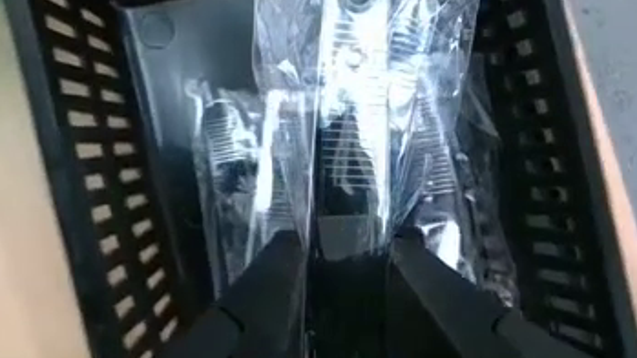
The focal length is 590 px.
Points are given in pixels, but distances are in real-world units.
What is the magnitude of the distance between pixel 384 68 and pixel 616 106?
1.12m

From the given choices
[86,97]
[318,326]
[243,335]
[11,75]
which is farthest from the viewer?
[11,75]

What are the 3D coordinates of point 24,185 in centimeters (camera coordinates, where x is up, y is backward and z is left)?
(-0.2, -16.0, 8.2)

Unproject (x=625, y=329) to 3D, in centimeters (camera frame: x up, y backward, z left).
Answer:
(-3.2, -13.2, -6.6)

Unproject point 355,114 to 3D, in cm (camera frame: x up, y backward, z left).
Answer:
(1.2, -10.5, -0.6)

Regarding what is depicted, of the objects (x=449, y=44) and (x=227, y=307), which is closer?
(x=227, y=307)

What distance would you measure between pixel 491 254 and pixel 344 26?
85mm

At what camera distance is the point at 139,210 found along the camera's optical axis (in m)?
0.15

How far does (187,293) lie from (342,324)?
7.3 cm

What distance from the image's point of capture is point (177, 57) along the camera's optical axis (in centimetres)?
16.4

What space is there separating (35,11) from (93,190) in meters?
0.04

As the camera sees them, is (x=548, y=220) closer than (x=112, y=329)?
No

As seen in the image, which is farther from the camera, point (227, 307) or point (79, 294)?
point (79, 294)

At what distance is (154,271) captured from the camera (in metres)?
0.15

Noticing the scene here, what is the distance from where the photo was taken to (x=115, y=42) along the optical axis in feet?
0.51

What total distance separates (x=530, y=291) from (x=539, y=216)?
0.02m

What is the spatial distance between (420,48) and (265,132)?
0.03 metres

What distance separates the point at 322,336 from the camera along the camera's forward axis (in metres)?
0.10

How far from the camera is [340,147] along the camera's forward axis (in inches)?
4.14

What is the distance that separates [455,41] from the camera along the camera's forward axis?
105 millimetres

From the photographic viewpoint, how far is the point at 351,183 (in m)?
0.10

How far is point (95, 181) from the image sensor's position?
0.13 m

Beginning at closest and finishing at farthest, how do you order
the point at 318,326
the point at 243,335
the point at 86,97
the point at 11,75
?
the point at 243,335 < the point at 318,326 < the point at 86,97 < the point at 11,75
